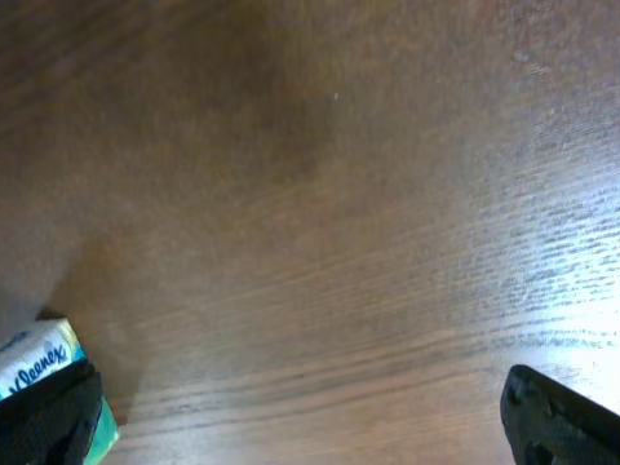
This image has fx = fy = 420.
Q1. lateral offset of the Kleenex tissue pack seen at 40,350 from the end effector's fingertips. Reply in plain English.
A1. I'd say 4.6 in to the left.

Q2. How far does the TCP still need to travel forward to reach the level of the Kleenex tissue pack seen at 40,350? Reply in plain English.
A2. Still 2.9 in.

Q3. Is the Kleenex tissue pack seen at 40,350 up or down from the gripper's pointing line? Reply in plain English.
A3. The gripper should go down.

